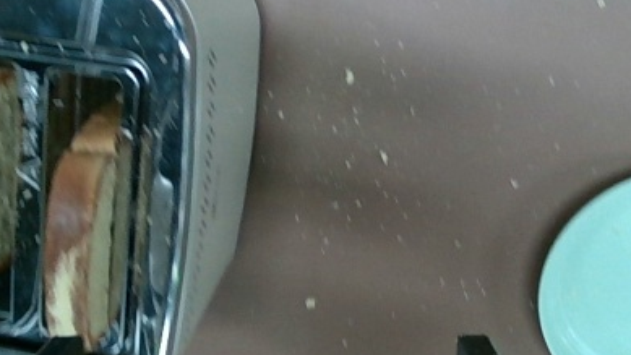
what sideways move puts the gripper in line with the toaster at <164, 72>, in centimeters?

left 5.7 cm

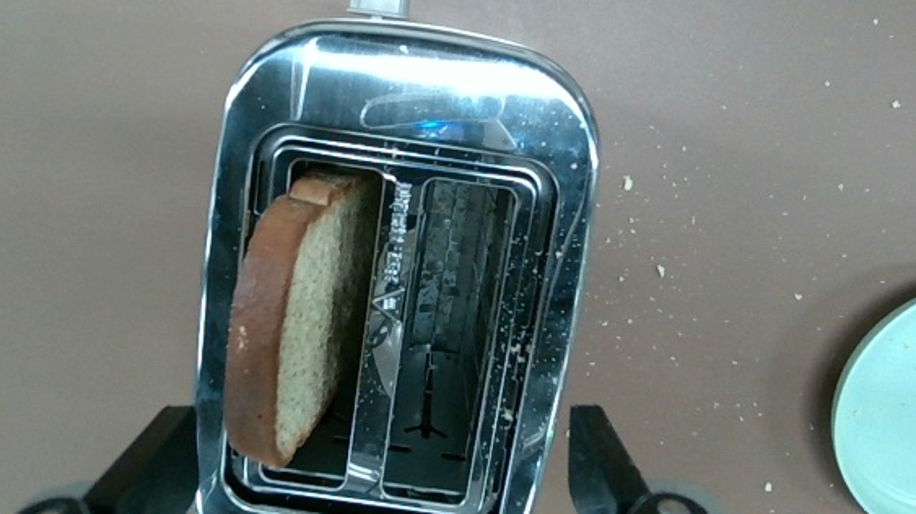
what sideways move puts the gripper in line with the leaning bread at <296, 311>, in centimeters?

left 3.4 cm

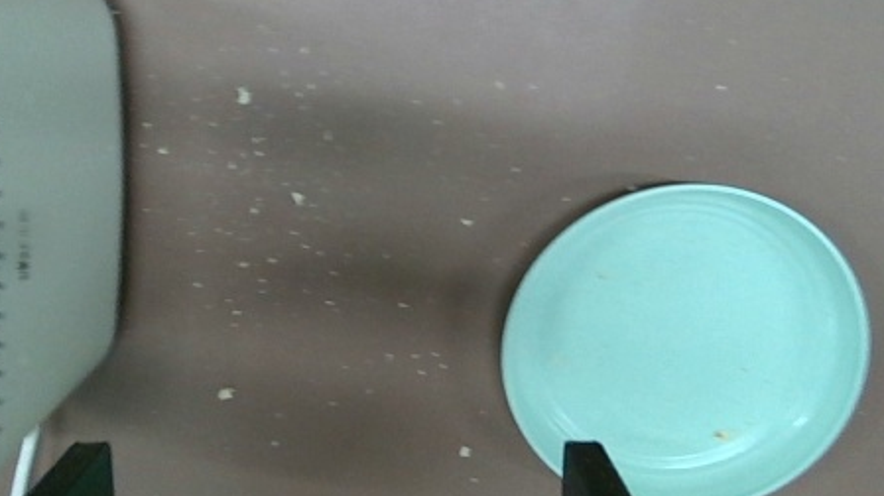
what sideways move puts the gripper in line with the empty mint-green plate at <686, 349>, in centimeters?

right 18.4 cm

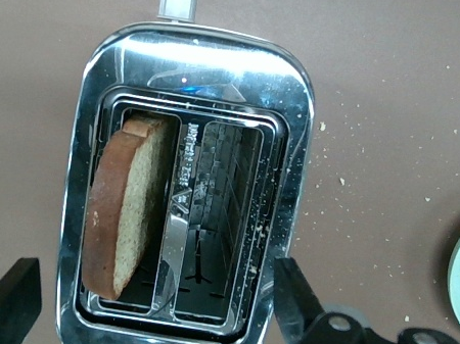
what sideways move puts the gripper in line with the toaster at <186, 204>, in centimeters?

right 1.2 cm

